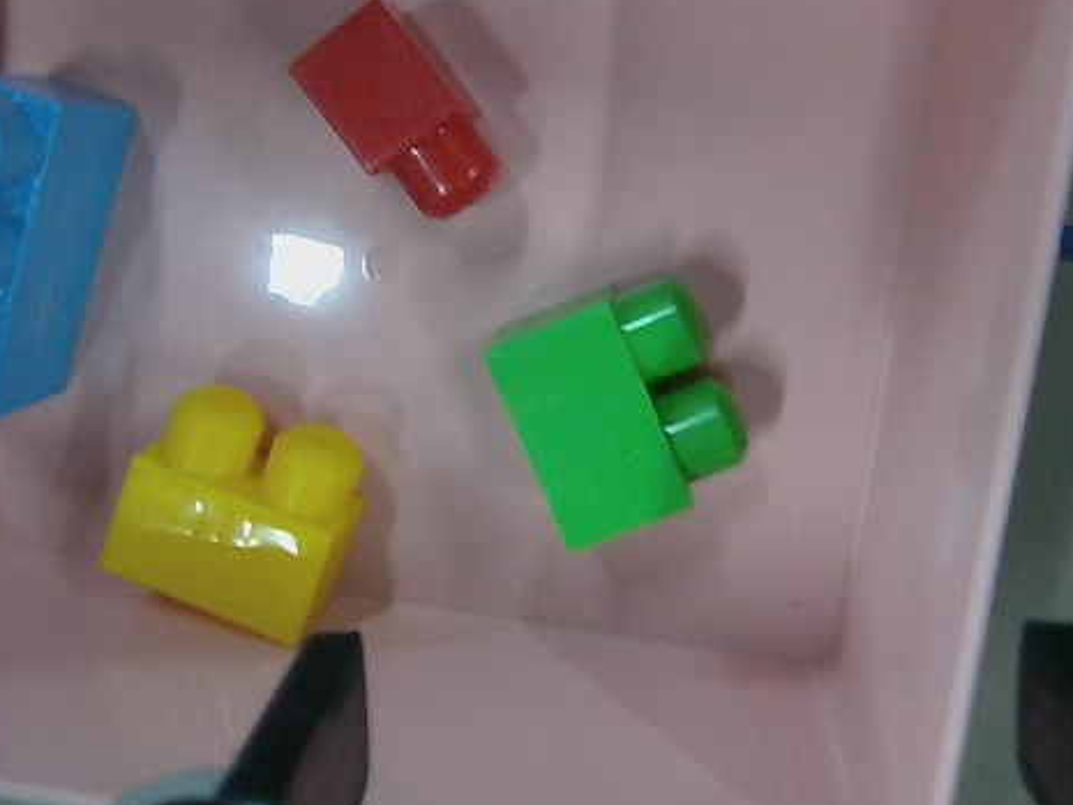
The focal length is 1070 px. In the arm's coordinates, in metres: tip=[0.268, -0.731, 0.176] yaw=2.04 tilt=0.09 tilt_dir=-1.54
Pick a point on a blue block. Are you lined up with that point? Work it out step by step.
Blue block: pixel (19, 155)
Going straight down, the gripper lands at: (691, 433)
Gap right in the picture ≈ -0.185 m
Gap up in the picture ≈ 0.082 m
Picture right, in the arm's axes = (cos(yaw), sin(yaw)) = (cos(2.04), sin(2.04)) = (-0.452, 0.892)
Picture up, in the arm's axes = (-sin(yaw), cos(yaw)) = (-0.892, -0.452)
Move = gap right · picture right + gap up · picture up = -0.185 · (-0.452, 0.892) + 0.082 · (-0.892, -0.452) = (0.010, -0.202) m
Target = tip + move = (0.268, -0.731) + (0.010, -0.202) = (0.278, -0.933) m
Length of the move = √(0.010² + (-0.202)²) = 0.202 m
Lined up (within 0.02 m)? 0.202 ≥ 0.02, so no
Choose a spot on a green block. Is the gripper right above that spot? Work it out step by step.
Green block: pixel (614, 450)
Going straight down, the gripper lands at: (691, 433)
Gap right in the picture ≈ -0.021 m
Gap up in the picture ≈ -0.005 m
Picture right, in the arm's axes = (cos(yaw), sin(yaw)) = (cos(2.04), sin(2.04)) = (-0.452, 0.892)
Picture up, in the arm's axes = (-sin(yaw), cos(yaw)) = (-0.892, -0.452)
Move = gap right · picture right + gap up · picture up = -0.021 · (-0.452, 0.892) + (-0.005) · (-0.892, -0.452) = (0.014, -0.016) m
Target = tip + move = (0.268, -0.731) + (0.014, -0.016) = (0.282, -0.747) m
Length of the move = √(0.014² + (-0.016)²) = 0.021 m
Lined up (within 0.02 m)? 0.021 ≥ 0.02, so no
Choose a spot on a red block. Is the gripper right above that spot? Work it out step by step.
Red block: pixel (379, 86)
Going straight down, the gripper lands at: (691, 433)
Gap right in the picture ≈ -0.083 m
Gap up in the picture ≈ 0.098 m
Picture right, in the arm's axes = (cos(yaw), sin(yaw)) = (cos(2.04), sin(2.04)) = (-0.452, 0.892)
Picture up, in the arm's axes = (-sin(yaw), cos(yaw)) = (-0.892, -0.452)
Move = gap right · picture right + gap up · picture up = -0.083 · (-0.452, 0.892) + 0.098 · (-0.892, -0.452) = (-0.050, -0.118) m
Target = tip + move = (0.268, -0.731) + (-0.050, -0.118) = (0.218, -0.849) m
Length of the move = √((-0.050)² + (-0.118)²) = 0.128 m
Lined up (within 0.02 m)? 0.128 ≥ 0.02, so no
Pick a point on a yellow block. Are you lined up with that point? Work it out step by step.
Yellow block: pixel (241, 540)
Going straight down, the gripper lands at: (691, 433)
Gap right in the picture ≈ -0.131 m
Gap up in the picture ≈ -0.031 m
Picture right, in the arm's axes = (cos(yaw), sin(yaw)) = (cos(2.04), sin(2.04)) = (-0.452, 0.892)
Picture up, in the arm's axes = (-sin(yaw), cos(yaw)) = (-0.892, -0.452)
Move = gap right · picture right + gap up · picture up = -0.131 · (-0.452, 0.892) + (-0.031) · (-0.892, -0.452) = (0.087, -0.103) m
Target = tip + move = (0.268, -0.731) + (0.087, -0.103) = (0.355, -0.834) m
Length of the move = √(0.087² + (-0.103)²) = 0.135 m
Lined up (within 0.02 m)? 0.135 ≥ 0.02, so no
